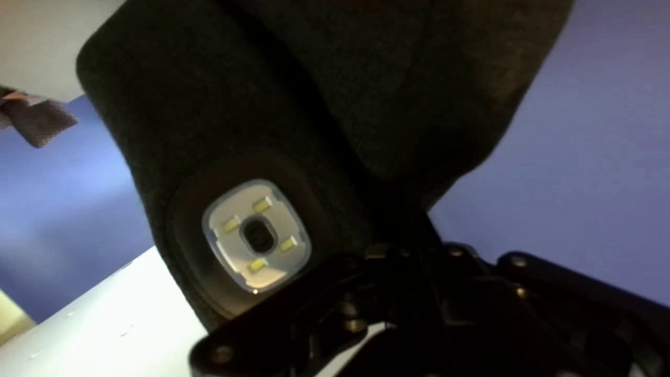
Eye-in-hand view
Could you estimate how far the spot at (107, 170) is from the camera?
It's about 164.9 inches away.
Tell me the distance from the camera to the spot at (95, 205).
Around 166.0 inches.
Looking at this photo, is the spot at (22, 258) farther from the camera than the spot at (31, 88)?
yes
